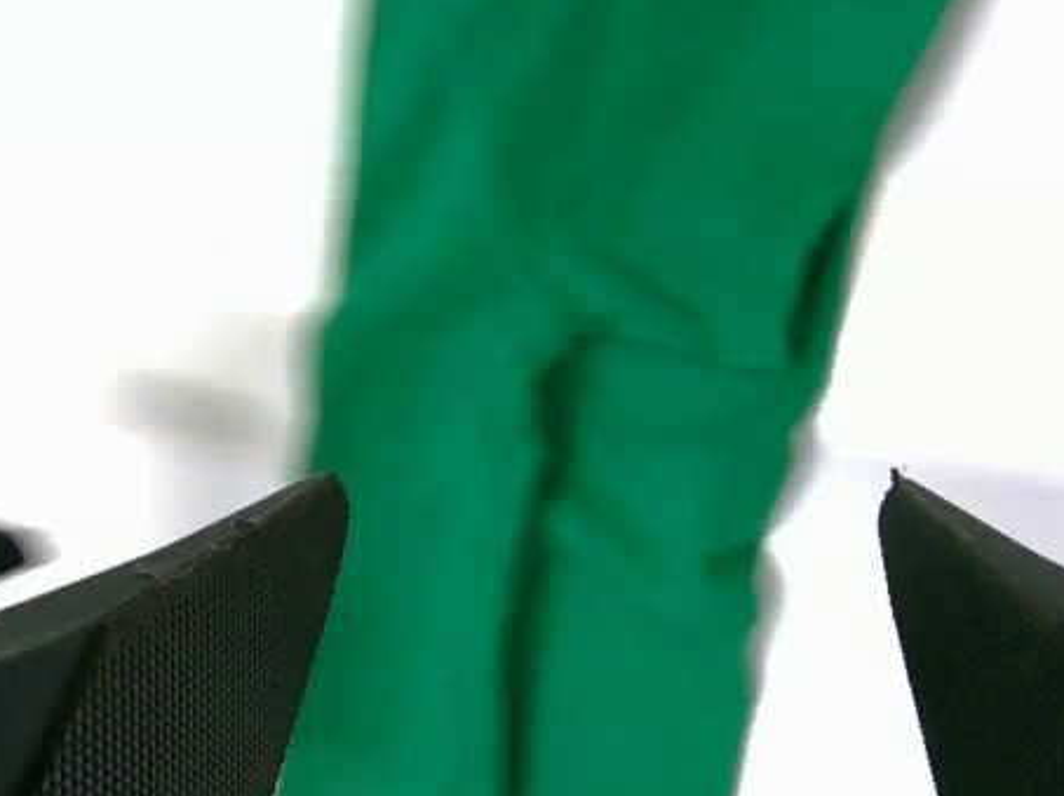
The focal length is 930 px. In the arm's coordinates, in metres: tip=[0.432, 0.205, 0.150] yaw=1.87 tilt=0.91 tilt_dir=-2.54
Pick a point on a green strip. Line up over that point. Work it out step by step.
Green strip: pixel (625, 294)
Spot straight below the gripper: (800, 437)
Gap right in the image ≈ -0.054 m
Gap up in the image ≈ 0.044 m
Image right, in the arm's axes = (cos(yaw), sin(yaw)) = (cos(1.87), sin(1.87)) = (-0.295, 0.956)
Image up, in the arm's axes = (-sin(yaw), cos(yaw)) = (-0.956, -0.295)
Move = gap right × image right + gap up × image up = -0.054 × (-0.295, 0.956) + 0.044 × (-0.956, -0.295) = (-0.026, -0.065) m
New position = tip + move = (0.432, 0.205) + (-0.026, -0.065) = (0.406, 0.140) m
Distance to move = √((-0.026)² + (-0.065)²) = 0.070 m
Lined up before the move (within 0.02 m)? 0.070 ≥ 0.02, so no
